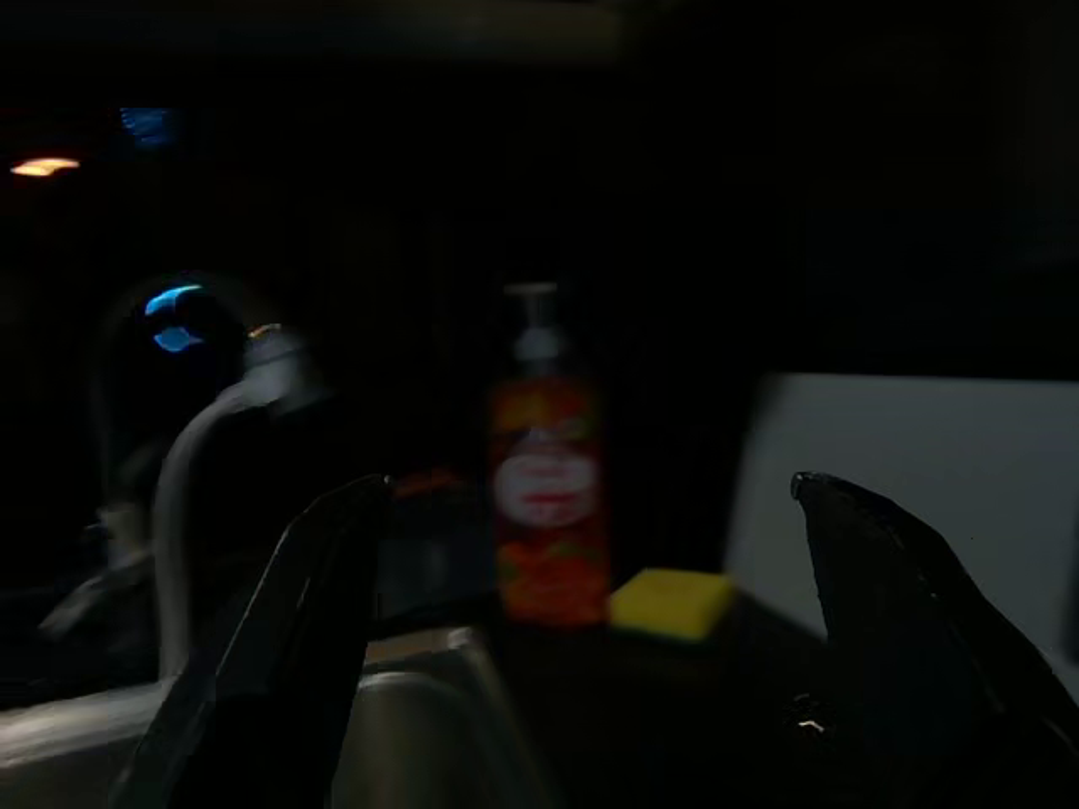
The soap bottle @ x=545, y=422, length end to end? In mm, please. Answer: 264 millimetres
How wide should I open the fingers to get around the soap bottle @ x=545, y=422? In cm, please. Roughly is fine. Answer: 8 centimetres
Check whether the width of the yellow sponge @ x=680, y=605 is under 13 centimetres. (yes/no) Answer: yes
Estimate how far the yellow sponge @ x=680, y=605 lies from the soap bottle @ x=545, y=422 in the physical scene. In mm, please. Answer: 166 millimetres
